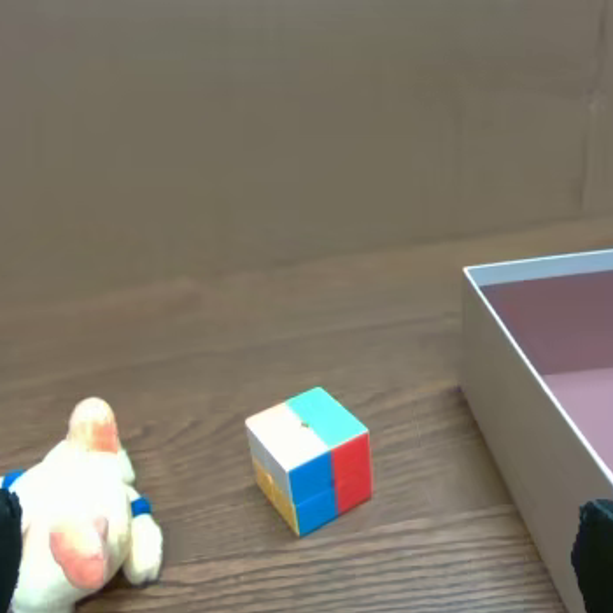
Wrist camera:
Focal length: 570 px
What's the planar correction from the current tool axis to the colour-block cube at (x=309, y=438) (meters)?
Right: 0.005 m and down: 0.112 m.
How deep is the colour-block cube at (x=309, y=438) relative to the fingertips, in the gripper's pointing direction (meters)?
0.163 m.
